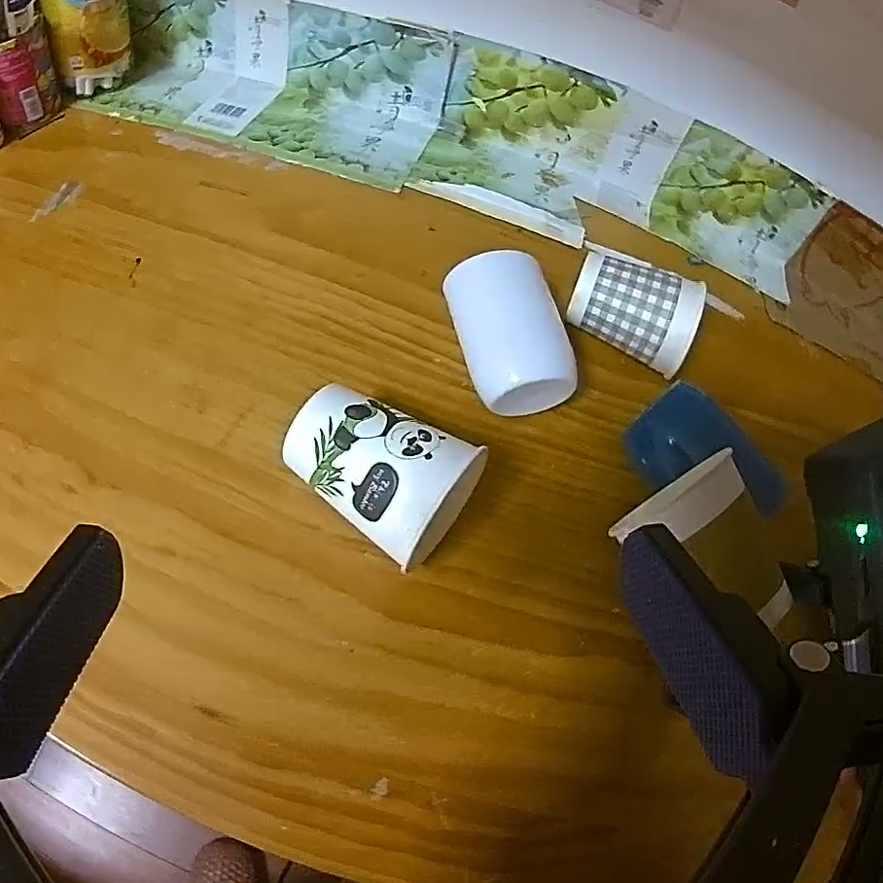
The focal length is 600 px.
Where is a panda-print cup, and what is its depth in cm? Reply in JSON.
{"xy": [399, 478], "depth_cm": 26.0}
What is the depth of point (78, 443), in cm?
31.9
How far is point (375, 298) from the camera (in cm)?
39.9
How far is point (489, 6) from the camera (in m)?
0.410
